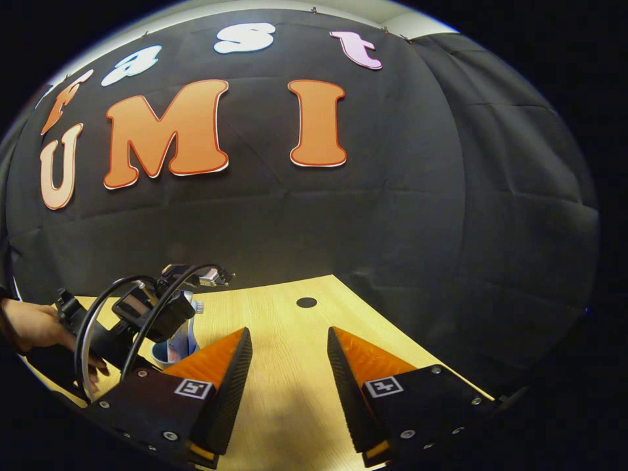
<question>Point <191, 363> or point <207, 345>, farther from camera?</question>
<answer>point <207, 345></answer>
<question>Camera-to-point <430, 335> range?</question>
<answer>553 mm</answer>
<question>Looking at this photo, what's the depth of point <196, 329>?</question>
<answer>344 mm</answer>
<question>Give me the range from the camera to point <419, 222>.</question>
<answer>529 mm</answer>
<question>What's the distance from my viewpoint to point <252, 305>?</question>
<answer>459 mm</answer>
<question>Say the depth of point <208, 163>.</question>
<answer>411 mm</answer>
